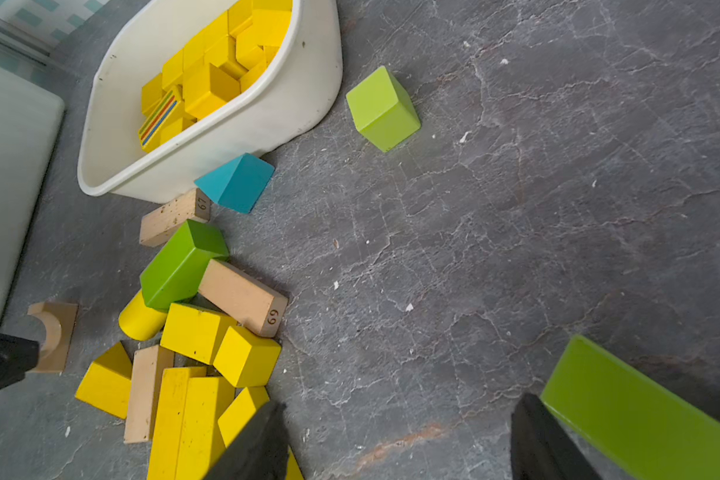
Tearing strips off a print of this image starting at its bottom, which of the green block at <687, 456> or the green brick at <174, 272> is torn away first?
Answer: The green block.
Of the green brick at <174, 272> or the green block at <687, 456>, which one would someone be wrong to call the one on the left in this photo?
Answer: The green block.
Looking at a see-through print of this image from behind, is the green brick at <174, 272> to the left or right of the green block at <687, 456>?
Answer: Right.
